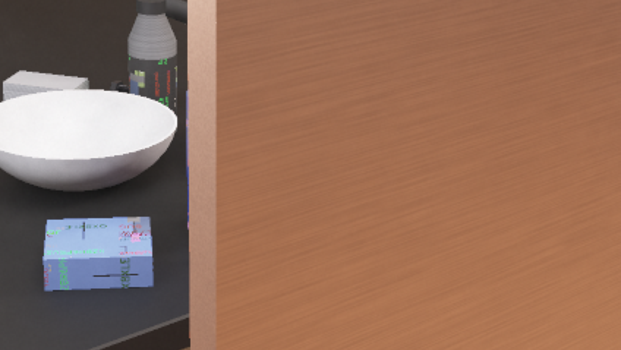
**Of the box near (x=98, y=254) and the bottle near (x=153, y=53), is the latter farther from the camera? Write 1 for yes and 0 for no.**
1

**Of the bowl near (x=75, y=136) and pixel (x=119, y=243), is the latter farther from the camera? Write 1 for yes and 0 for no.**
0

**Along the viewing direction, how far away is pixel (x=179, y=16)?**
Somewhere near 1.43 meters.

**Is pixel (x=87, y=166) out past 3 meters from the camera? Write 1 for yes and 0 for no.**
0

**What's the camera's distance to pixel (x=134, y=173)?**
I'd say 1.24 meters.

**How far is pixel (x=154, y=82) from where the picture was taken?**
Maybe 1.37 meters.

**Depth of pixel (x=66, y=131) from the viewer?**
About 1.35 meters.

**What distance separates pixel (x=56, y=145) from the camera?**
Approximately 1.34 meters.

